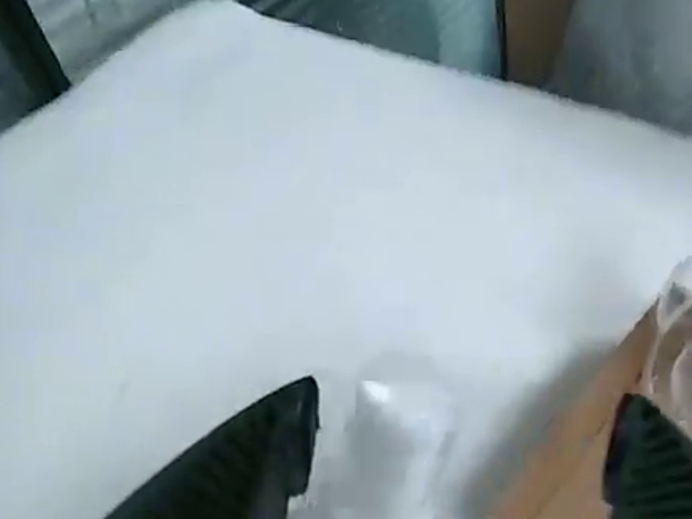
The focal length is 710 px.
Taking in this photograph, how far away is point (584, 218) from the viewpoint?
0.429 meters

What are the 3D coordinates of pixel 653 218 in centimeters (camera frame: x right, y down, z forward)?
(18.1, -2.4, 42.0)

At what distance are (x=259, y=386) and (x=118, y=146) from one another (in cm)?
26.2

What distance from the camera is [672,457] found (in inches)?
4.28

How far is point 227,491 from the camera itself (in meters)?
0.100

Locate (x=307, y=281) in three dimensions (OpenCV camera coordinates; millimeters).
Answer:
(-23, 14, 433)

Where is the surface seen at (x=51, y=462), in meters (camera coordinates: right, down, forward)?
(-0.154, 0.107, 0.376)

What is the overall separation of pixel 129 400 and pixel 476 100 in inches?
12.32

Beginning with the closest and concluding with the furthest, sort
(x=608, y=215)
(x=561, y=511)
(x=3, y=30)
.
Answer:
(x=561, y=511)
(x=608, y=215)
(x=3, y=30)

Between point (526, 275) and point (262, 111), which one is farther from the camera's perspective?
point (262, 111)

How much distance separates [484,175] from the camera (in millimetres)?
469

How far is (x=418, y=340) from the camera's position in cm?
39.1

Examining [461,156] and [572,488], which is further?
[461,156]

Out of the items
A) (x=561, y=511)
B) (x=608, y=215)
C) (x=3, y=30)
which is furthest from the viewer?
(x=3, y=30)

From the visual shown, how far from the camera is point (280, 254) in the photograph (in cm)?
45.3

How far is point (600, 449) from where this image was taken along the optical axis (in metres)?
0.326

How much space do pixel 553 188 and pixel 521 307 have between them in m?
0.096

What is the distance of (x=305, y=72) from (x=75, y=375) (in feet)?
0.988

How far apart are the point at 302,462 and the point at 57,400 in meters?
0.319

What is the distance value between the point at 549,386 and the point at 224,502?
0.945 ft

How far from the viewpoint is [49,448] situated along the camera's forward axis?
15.04 inches

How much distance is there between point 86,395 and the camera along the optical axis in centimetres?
40.2

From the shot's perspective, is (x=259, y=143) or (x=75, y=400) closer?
(x=75, y=400)
